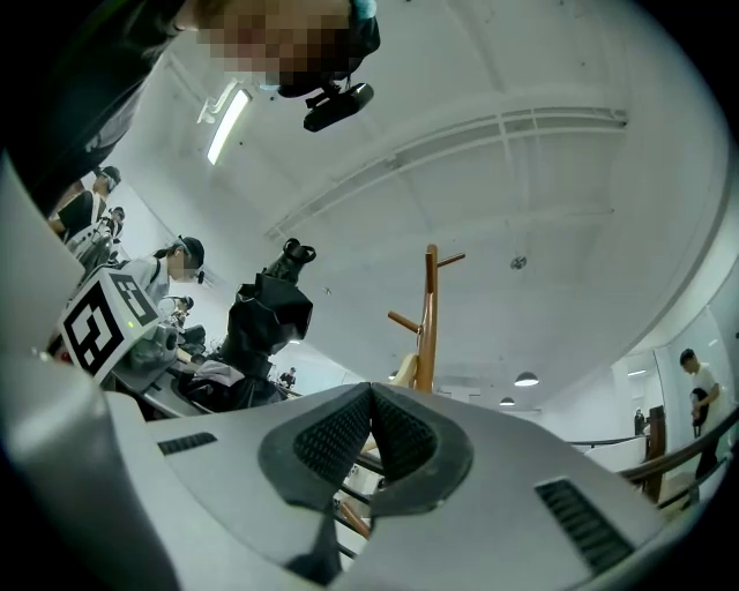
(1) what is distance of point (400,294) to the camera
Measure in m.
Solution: around 3.78 m
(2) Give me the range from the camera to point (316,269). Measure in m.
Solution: around 3.92 m
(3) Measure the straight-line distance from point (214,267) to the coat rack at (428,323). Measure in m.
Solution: around 4.22 m
